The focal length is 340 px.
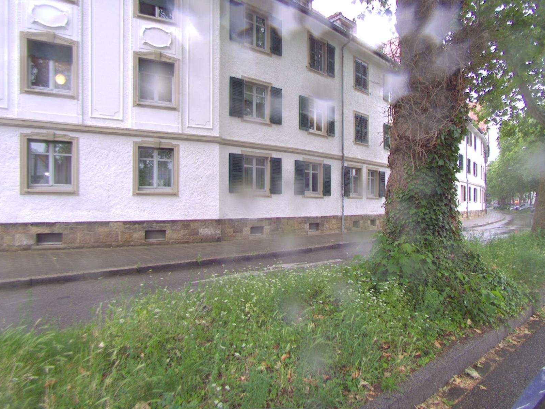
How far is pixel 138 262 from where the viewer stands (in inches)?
332

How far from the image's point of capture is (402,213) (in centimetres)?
481

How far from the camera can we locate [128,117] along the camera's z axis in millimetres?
11667

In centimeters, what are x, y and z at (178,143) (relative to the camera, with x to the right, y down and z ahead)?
(-338, -211, 1227)

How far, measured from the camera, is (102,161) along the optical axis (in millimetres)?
11395

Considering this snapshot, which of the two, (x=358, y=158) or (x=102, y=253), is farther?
(x=358, y=158)

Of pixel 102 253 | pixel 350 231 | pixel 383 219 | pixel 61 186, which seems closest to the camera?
pixel 383 219

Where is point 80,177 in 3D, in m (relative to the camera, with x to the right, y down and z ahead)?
(-6.24, -0.84, 11.16)

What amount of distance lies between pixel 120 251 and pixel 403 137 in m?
9.15

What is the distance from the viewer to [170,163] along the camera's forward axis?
41.9 ft

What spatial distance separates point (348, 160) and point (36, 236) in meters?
13.9

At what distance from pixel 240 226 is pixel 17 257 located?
705cm

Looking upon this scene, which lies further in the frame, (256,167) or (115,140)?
(256,167)

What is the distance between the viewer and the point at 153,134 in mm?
11924

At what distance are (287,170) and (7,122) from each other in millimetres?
9911

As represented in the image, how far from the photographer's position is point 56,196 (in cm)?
1091

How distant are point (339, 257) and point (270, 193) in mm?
5268

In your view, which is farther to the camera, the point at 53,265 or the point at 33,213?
the point at 33,213

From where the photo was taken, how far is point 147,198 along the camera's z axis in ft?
39.2

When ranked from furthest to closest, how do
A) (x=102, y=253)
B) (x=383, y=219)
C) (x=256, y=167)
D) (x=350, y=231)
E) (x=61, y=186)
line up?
(x=350, y=231), (x=256, y=167), (x=61, y=186), (x=102, y=253), (x=383, y=219)

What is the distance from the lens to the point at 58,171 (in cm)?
1143

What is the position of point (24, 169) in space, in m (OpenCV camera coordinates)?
(-7.59, -1.02, 10.57)

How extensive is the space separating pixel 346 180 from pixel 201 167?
325 inches
